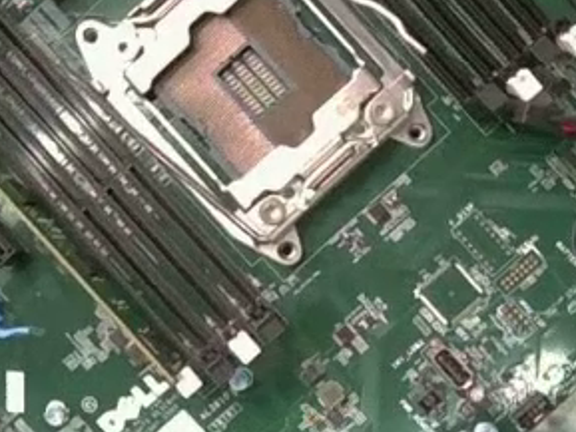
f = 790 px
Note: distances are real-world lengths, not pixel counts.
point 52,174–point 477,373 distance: 15.2 cm
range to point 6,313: 25.5 cm
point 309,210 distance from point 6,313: 10.5 cm
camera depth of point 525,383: 25.2 cm
